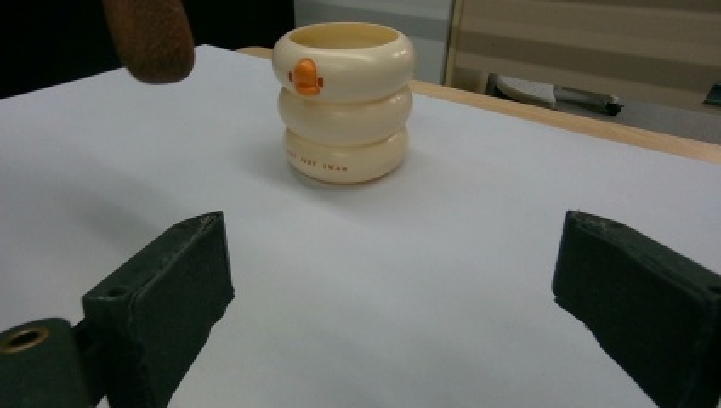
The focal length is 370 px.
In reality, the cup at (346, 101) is 10 centimeters wide.
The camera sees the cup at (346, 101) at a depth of 24 centimeters.
